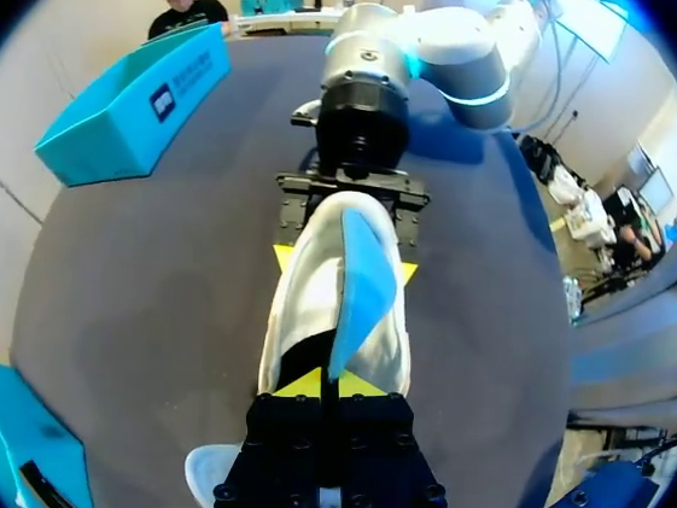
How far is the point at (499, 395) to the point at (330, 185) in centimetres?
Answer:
27.7 centimetres
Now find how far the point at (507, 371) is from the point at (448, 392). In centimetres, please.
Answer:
8.2 centimetres
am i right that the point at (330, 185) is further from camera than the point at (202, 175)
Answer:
No
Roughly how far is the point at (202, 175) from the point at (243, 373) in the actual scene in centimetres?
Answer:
25.7 centimetres
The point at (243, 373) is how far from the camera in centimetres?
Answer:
20.4 centimetres
